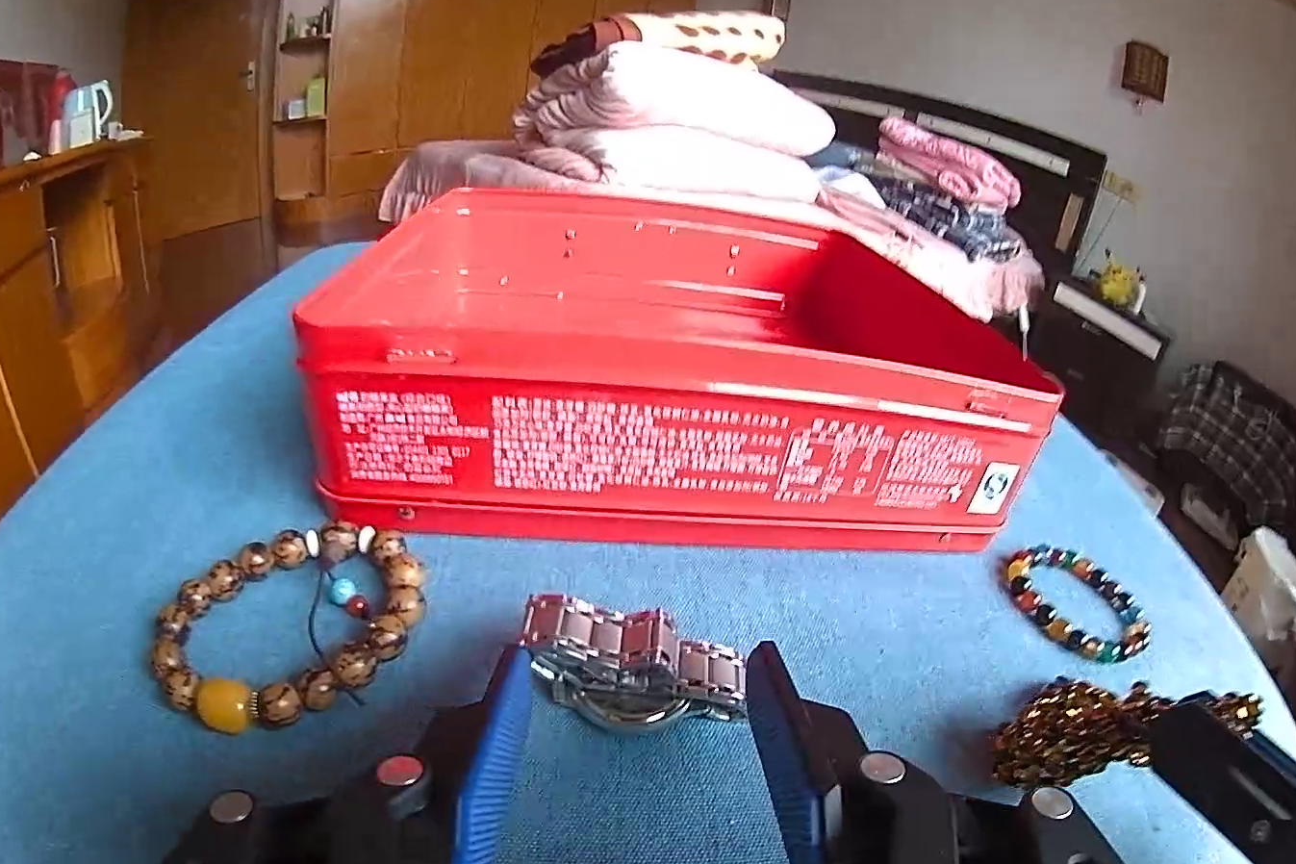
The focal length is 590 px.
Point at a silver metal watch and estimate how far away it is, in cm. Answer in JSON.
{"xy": [625, 672], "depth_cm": 12.5}
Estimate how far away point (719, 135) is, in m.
1.098
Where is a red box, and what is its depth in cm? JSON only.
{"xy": [523, 363], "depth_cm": 14.1}
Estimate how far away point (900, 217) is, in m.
1.439
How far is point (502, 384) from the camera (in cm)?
14.5
